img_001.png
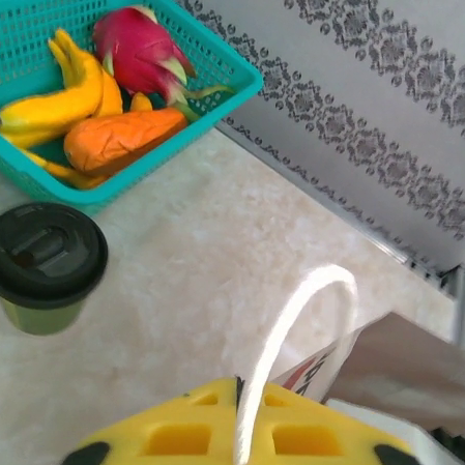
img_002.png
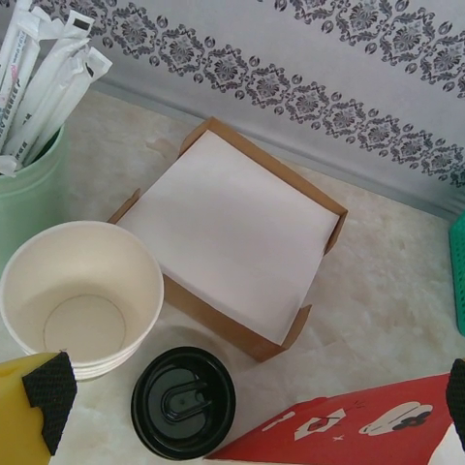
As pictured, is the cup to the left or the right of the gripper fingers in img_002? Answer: left
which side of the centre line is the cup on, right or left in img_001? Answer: left
